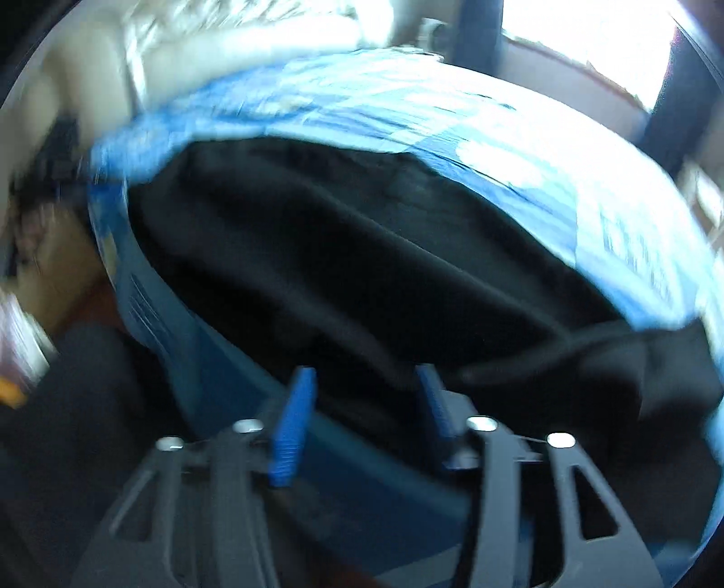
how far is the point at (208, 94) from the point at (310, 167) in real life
I'd say 0.844 meters.
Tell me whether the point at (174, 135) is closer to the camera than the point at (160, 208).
No.
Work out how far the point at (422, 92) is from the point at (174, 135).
Estimated: 0.598 meters.
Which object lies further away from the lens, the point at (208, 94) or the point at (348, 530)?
The point at (208, 94) lies farther out.
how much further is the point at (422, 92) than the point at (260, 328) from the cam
0.377 meters more distance.
